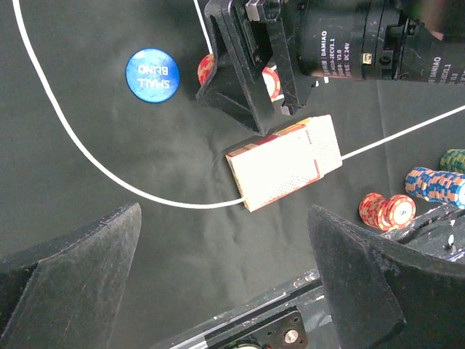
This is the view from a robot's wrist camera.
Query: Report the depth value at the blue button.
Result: 10.5in.
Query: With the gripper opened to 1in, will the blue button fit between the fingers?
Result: No.
